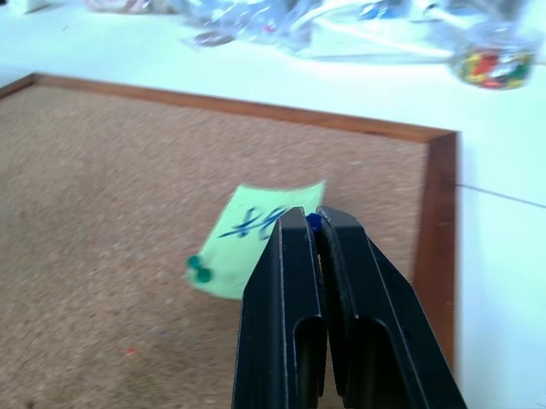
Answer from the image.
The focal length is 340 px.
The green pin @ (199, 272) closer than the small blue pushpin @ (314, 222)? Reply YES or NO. NO
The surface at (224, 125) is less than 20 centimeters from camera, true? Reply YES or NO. NO
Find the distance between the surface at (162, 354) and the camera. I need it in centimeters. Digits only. 12.7
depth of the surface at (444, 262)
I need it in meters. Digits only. 0.149
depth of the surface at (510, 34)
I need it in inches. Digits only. 12.3
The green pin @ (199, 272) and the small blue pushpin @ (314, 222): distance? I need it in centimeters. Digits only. 8.1
